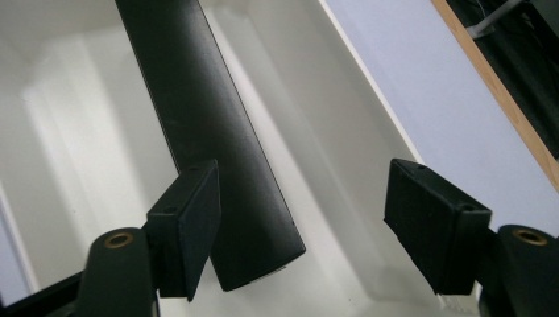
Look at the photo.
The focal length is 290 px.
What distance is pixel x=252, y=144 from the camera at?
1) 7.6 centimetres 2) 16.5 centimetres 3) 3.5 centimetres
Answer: 2
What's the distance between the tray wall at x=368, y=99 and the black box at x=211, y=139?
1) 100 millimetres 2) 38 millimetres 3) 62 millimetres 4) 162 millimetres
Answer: 1
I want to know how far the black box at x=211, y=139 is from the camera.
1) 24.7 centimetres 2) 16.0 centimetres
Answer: 2
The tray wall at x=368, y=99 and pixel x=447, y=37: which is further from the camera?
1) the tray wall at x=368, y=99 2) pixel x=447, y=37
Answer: 2
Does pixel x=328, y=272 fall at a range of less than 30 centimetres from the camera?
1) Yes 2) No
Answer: 1
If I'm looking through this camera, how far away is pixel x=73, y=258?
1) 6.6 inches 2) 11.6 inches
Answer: 1
